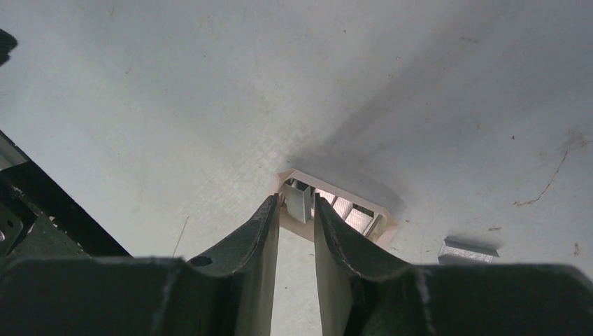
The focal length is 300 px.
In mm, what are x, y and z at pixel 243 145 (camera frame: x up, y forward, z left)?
(13, 171, 31)

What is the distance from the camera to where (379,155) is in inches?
6.02

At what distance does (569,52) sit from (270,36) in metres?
0.124

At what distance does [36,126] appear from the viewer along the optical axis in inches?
8.17

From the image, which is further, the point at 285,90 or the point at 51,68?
the point at 51,68

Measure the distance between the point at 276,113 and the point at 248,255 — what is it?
0.095 meters

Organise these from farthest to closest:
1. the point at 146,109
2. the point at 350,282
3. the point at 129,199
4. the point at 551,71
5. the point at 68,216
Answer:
the point at 68,216, the point at 129,199, the point at 146,109, the point at 551,71, the point at 350,282

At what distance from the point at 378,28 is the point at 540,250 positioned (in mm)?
136

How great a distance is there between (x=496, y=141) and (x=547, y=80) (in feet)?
0.099

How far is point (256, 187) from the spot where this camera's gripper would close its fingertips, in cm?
3.9

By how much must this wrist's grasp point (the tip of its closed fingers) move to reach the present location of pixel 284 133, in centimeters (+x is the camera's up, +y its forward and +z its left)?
(3.5, 1.2, 0.6)

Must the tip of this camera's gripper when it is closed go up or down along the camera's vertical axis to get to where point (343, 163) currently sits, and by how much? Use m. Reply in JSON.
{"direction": "up", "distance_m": 0.019}

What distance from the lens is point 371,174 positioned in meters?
0.158

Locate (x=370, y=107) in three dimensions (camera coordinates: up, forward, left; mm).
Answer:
(29, 145, -35)

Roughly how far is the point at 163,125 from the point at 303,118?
0.087 m

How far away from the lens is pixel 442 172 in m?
0.148

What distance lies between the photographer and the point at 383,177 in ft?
0.514

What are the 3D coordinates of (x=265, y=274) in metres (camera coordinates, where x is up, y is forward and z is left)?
(-0.029, 0.084, 0.009)

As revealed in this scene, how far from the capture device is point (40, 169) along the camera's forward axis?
234 mm

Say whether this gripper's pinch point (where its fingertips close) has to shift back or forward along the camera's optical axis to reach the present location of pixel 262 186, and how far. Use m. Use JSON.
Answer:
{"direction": "forward", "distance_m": 0.029}

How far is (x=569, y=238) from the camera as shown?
0.145 meters

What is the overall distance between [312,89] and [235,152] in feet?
0.190

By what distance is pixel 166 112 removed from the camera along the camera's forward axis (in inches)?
6.92

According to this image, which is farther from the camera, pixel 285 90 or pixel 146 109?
pixel 146 109

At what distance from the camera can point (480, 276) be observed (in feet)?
0.107

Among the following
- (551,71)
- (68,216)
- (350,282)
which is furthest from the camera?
(68,216)

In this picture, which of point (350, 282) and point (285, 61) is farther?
point (285, 61)
